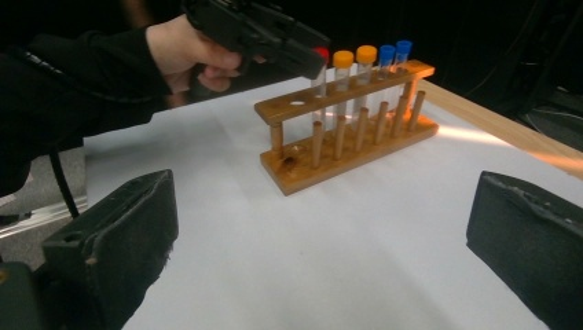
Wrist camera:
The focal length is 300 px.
How far does the camera sit from point x=161, y=283 in cm? -> Approx. 25.5 centimetres.
Find the depth of point x=206, y=242. In cm, please. -> Approx. 28.7 centimetres.
Can you tell if point x=59, y=65 is more than 14 centimetres away from the camera? True or false? -> True.
point x=179, y=30 vs point x=564, y=92, which is further away -> Point x=564, y=92.
depth of point x=387, y=205
In cm, please. -> Approx. 31.6 centimetres.
